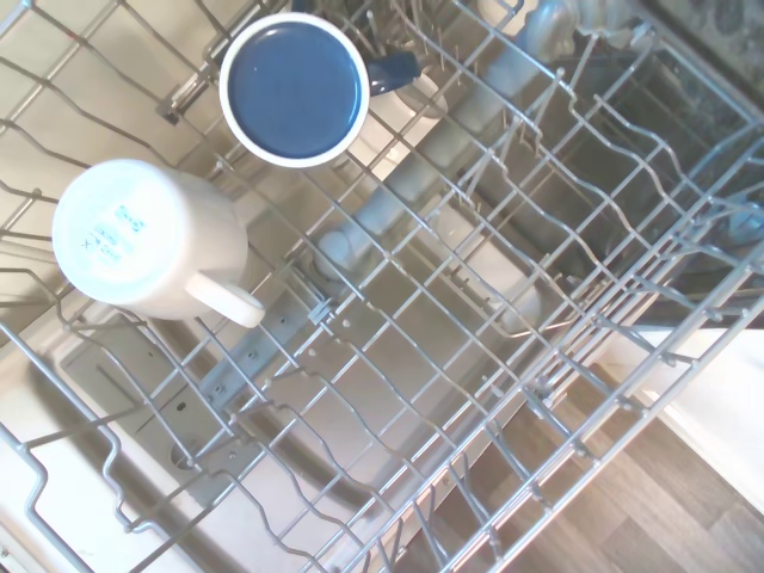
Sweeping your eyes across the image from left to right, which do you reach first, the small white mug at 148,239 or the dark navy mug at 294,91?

the small white mug

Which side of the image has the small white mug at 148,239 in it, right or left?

left

